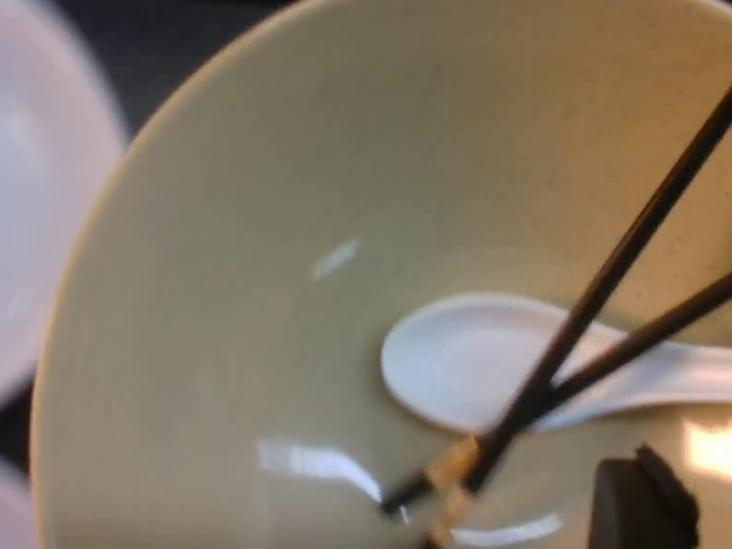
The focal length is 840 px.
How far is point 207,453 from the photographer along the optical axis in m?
0.234

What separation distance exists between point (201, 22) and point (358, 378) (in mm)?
127

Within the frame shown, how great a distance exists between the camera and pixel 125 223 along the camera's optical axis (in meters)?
0.202

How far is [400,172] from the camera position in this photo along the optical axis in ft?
0.748

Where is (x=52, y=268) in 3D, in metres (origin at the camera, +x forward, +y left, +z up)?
(0.270, 0.098, 0.002)

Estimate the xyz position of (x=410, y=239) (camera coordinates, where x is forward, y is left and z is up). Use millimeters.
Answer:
(243, -13, 10)

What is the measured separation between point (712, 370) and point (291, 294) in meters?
0.119

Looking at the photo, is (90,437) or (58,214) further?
(58,214)

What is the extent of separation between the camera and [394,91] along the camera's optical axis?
21.0cm

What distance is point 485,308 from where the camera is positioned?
25.3cm

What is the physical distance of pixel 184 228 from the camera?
0.212 m

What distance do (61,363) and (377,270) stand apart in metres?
0.091

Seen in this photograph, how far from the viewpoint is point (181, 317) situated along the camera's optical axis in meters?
0.223

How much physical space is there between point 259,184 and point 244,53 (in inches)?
1.40

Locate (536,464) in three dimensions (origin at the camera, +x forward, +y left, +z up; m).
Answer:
(0.257, -0.053, -0.059)

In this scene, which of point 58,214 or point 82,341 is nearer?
point 82,341

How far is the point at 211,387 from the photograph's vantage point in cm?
23.5

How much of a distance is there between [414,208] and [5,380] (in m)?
0.138

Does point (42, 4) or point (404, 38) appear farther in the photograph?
point (42, 4)

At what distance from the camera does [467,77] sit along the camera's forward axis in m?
0.209
